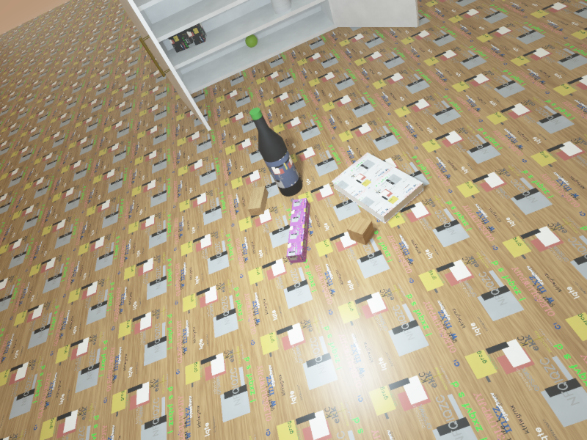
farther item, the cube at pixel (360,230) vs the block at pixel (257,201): the block
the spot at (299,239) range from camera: 103.5 centimetres
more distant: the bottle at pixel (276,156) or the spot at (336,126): the spot at (336,126)
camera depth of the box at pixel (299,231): 105.4 centimetres
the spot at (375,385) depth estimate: 78.0 centimetres
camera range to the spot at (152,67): 226.7 centimetres
